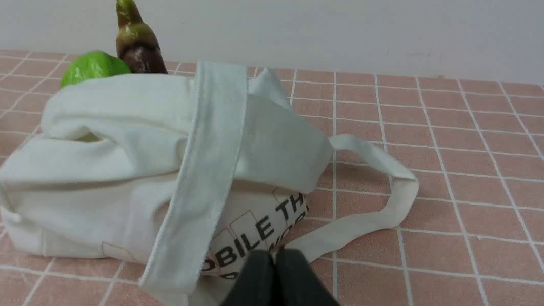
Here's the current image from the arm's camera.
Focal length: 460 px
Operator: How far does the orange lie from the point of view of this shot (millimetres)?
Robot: I can't see the orange here.
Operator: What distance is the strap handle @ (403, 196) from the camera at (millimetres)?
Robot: From the lens, the strap handle @ (403, 196) is about 367 mm away.
